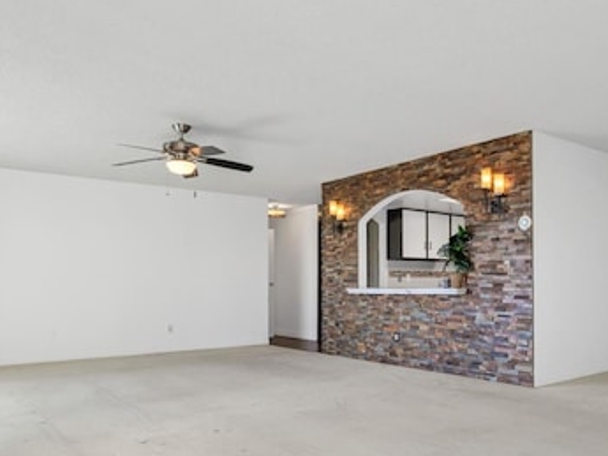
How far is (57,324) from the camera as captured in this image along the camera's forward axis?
337 inches

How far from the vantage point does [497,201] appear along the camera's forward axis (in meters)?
5.97

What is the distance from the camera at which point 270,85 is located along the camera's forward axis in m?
4.76

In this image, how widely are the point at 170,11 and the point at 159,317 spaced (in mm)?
6672

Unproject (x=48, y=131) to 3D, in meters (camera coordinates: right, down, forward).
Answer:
(-2.72, -1.01, 6.44)

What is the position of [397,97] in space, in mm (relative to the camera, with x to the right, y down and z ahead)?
(860, -1155, 4900)

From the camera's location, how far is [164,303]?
9.47m

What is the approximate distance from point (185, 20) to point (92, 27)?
634mm

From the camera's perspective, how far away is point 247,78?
181 inches

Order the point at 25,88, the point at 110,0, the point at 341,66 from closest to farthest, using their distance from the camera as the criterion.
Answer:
the point at 110,0, the point at 341,66, the point at 25,88

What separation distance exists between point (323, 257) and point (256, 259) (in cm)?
185

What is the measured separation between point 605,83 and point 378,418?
3.38m

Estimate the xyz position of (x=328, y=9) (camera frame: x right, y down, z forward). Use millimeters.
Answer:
(173, -1307, 3422)

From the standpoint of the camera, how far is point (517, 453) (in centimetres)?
326

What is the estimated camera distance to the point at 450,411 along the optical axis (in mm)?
4449

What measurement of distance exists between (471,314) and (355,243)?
8.56ft

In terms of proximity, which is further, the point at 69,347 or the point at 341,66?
the point at 69,347

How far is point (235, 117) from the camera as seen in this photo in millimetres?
5672

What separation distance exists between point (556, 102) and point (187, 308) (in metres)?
6.99

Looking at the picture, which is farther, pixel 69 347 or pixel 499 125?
pixel 69 347

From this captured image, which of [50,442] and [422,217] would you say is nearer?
[50,442]

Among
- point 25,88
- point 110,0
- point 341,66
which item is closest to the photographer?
point 110,0

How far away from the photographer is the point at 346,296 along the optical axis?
847 centimetres
